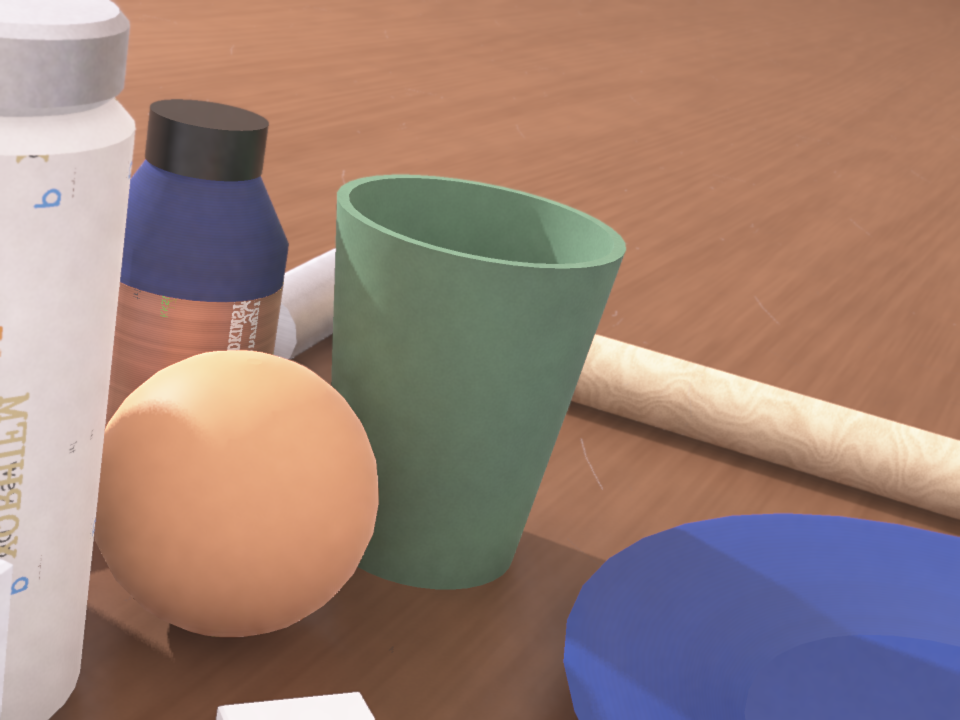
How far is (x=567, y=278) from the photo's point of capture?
0.334 meters

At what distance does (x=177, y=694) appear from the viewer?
1.009ft

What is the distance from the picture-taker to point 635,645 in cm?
33.7

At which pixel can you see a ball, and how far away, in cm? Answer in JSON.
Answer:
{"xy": [235, 493], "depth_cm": 29.6}

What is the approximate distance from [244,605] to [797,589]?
158 millimetres

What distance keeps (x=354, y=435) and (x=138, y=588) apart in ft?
0.186

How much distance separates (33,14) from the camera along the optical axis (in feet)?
0.767

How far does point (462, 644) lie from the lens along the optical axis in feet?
1.139

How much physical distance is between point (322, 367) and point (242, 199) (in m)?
0.141

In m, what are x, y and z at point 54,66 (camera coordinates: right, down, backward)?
(-0.068, -0.047, -0.230)

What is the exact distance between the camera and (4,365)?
0.241m

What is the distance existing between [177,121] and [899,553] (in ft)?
0.762

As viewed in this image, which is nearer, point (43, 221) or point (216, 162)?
point (43, 221)

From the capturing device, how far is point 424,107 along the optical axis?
0.949 meters

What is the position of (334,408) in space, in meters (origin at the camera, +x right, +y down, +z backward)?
(-0.032, 0.011, -0.317)

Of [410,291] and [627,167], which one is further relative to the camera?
[627,167]

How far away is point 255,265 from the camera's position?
0.362 metres

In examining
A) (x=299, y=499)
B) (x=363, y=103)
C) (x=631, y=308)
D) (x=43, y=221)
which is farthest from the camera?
(x=363, y=103)
